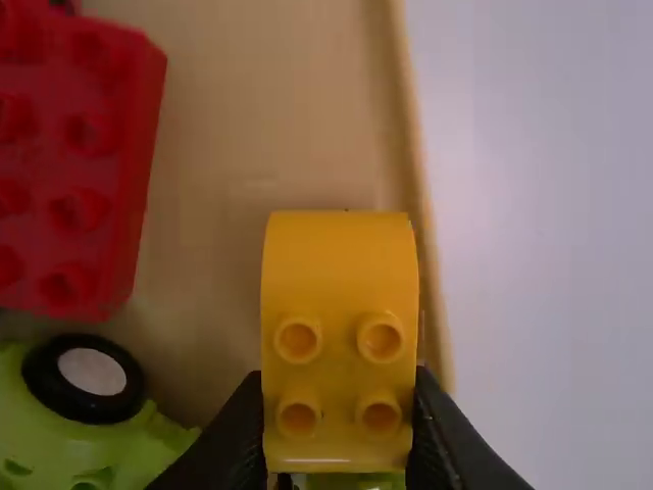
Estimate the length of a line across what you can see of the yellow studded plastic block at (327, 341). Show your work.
Real size ≈ 3.2 cm
Edges: (262, 341), (416, 341)
Size in pixels = 416 − 262 = 154 px
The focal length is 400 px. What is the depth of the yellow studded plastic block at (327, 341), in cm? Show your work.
Depth = focal length × real size / size in pixels = 400 × 3.2 / 154 = 8.3 cm
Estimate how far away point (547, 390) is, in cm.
13.9
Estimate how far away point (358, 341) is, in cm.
8.1
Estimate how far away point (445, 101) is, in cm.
11.5
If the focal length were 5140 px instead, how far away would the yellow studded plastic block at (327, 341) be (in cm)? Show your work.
Depth = focal length × real size / size in pixels = 5140 × 3.2 / 154 = 106.8 cm
